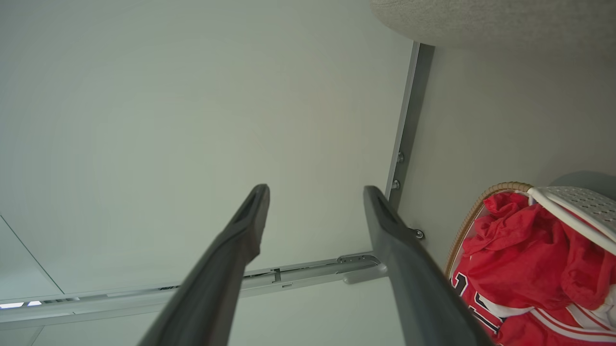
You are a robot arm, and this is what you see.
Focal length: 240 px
The extra depth of the surface at (285, 282) over the surface at (503, 250) is 19 in.
The segment joining the surface at (503, 250) and the surface at (186, 30) has a length of 28 in.
Looking at the surface at (128, 276) and the surface at (186, 30), what sits nearer the lens is the surface at (186, 30).
Relative to the camera, the surface at (333, 298) sits at a depth of 30 in.
The surface at (333, 298) and the surface at (285, 282) sit about 7 in from each other.
The surface at (506, 68) sits 18 in from the camera.
